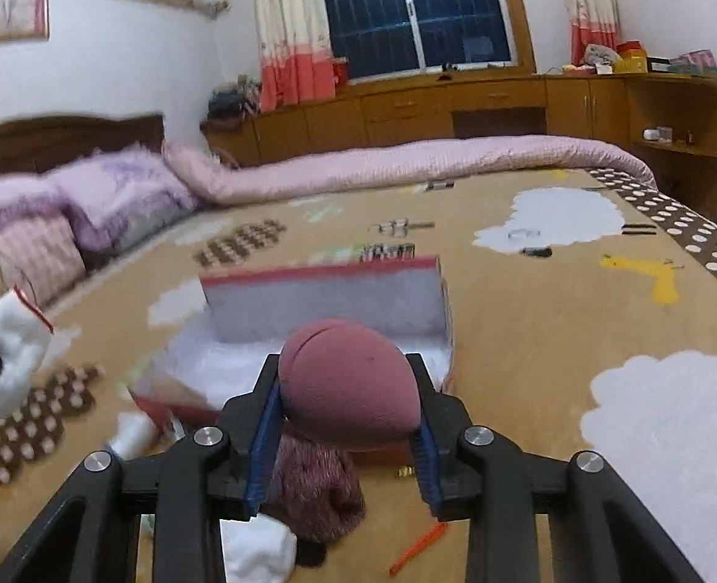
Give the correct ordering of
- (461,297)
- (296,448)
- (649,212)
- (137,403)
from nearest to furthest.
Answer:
(296,448), (137,403), (461,297), (649,212)

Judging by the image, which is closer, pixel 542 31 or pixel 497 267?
pixel 497 267

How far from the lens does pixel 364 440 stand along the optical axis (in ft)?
0.31

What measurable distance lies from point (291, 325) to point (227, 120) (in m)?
2.39

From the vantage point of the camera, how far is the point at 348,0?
2.25m

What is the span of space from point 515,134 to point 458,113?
1.242ft

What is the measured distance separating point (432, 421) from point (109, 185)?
122.6 centimetres

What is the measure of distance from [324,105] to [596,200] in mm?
1937

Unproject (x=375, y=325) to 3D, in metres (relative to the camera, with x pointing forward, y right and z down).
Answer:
(0.394, 0.018, 0.036)

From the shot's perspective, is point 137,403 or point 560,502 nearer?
point 560,502

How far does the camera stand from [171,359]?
35.9cm

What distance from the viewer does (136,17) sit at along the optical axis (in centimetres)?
158.5

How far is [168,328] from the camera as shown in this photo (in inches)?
20.35

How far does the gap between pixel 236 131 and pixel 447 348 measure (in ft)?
8.14

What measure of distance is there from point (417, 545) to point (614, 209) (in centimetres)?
67.3

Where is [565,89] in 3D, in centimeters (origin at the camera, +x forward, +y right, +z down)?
(171.9, 121.1, -113.7)

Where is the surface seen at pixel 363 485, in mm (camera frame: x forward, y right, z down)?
(237, 4, 134)

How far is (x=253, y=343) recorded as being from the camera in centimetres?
43.6

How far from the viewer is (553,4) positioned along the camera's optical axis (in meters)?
1.77

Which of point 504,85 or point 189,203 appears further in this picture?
point 504,85

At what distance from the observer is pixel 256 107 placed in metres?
2.36

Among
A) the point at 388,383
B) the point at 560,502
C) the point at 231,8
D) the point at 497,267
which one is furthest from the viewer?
the point at 231,8

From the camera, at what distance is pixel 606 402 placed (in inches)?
9.62
